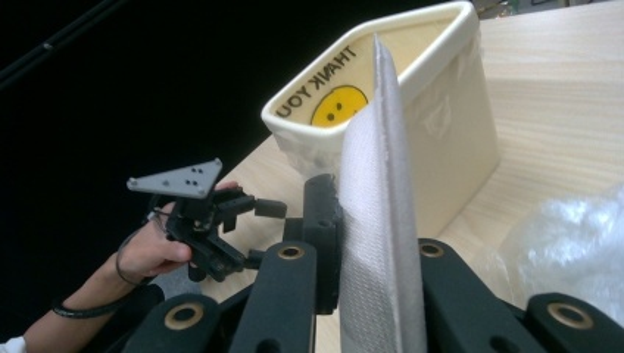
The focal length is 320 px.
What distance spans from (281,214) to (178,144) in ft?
3.23

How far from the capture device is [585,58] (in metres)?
0.34

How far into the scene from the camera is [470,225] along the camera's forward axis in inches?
10.85

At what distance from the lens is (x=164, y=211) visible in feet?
1.14

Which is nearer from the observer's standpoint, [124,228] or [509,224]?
[509,224]

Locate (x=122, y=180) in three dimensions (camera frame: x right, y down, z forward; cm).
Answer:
(-71.0, 0.9, 120.0)

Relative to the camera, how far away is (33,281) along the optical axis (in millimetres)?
1170

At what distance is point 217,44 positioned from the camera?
1.21 meters

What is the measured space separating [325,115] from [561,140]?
226mm

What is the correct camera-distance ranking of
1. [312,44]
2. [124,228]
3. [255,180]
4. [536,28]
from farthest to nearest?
[312,44] > [124,228] > [255,180] > [536,28]

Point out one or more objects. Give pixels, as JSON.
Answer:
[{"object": "bin", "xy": [412, 124]}, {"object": "plate", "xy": [378, 221]}]

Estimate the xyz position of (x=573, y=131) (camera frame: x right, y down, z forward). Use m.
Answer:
(0.237, -0.042, 0.286)

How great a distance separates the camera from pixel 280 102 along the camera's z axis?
0.33m

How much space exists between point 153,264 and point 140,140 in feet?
3.21

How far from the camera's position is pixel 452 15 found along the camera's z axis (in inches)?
9.87

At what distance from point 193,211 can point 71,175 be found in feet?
3.53

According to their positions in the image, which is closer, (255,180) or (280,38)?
(255,180)

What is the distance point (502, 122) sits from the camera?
0.34m
